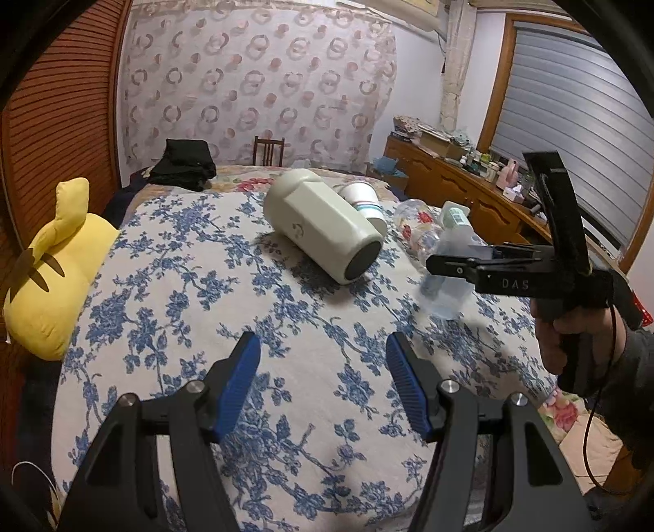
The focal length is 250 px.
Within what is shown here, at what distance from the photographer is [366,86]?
1.689m

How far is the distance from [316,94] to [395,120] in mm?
794

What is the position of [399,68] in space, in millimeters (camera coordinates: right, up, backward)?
(666, 1822, -1633)

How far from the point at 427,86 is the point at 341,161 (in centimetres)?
121.7

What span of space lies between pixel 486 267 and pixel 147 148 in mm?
2274

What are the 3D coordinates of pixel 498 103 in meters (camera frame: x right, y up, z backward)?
(1.391, 1.354, -1.304)

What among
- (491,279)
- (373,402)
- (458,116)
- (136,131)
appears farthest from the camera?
(458,116)

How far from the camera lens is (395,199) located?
1294 millimetres

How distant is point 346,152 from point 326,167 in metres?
0.235

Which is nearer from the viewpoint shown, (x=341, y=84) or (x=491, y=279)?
(x=491, y=279)

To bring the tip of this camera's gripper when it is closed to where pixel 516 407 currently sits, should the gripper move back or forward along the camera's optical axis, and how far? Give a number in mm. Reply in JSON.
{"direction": "back", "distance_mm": 74}

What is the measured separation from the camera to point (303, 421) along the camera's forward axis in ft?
0.508

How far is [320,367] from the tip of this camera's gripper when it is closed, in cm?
7.6

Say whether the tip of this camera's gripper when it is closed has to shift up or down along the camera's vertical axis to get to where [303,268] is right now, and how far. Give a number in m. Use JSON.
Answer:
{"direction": "up", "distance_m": 0.039}

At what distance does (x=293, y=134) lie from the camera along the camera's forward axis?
1.861 meters

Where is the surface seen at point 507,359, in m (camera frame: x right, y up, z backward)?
(0.217, -0.104, -0.227)

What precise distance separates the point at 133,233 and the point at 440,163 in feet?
6.025

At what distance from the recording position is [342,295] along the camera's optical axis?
10.47 inches

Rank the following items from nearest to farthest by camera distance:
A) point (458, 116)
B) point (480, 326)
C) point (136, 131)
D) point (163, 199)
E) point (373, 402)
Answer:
1. point (373, 402)
2. point (480, 326)
3. point (163, 199)
4. point (136, 131)
5. point (458, 116)

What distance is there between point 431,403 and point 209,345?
17.5 cm

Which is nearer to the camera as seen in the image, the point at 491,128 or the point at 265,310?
the point at 265,310

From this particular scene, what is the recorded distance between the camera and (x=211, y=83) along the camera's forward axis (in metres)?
1.357

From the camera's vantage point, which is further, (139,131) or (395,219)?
(139,131)

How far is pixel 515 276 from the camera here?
0.135 m

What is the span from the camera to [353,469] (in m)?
0.131

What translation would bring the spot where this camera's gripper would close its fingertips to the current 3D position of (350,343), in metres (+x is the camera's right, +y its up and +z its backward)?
(0.023, -0.030, -0.087)

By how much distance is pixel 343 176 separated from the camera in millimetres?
1435
